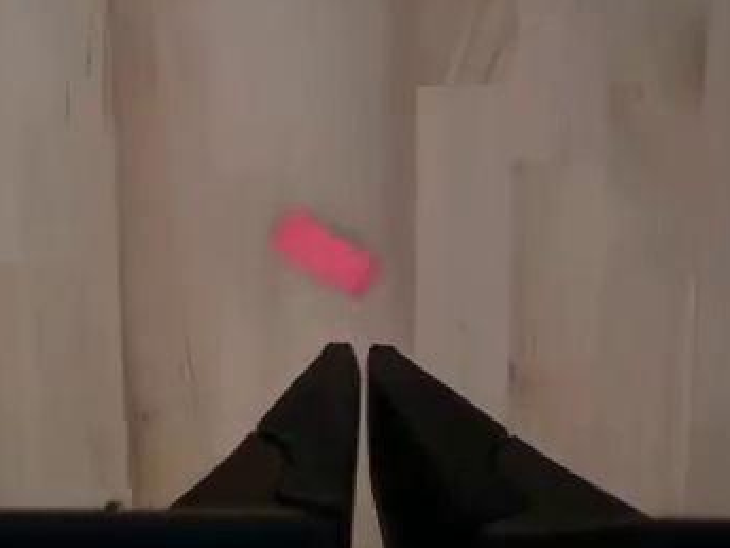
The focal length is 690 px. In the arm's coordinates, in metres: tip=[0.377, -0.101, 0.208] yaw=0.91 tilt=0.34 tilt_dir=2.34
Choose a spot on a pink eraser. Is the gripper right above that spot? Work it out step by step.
Pink eraser: at (340, 262)
Spot straight below the gripper: (306, 298)
Error right in the picture ≈ 0.015 m
Error up in the picture ≈ 0.017 m
Picture right, in the arm's axes = (cos(yaw), sin(yaw)) = (cos(0.91), sin(0.91)) = (0.614, 0.790)
Picture up, in the arm's axes = (-sin(yaw), cos(yaw)) = (-0.790, 0.614)
Move = error right × picture right + error up × picture up = 0.015 × (0.614, 0.790) + 0.017 × (-0.790, 0.614) = (-0.004, 0.022) m
New position = tip + move = (0.377, -0.101) + (-0.004, 0.022) = (0.373, -0.079) m
Distance to move = √((-0.004)² + 0.022²) = 0.022 m
Lined up (within 0.02 m)? 0.022 ≥ 0.02, so no
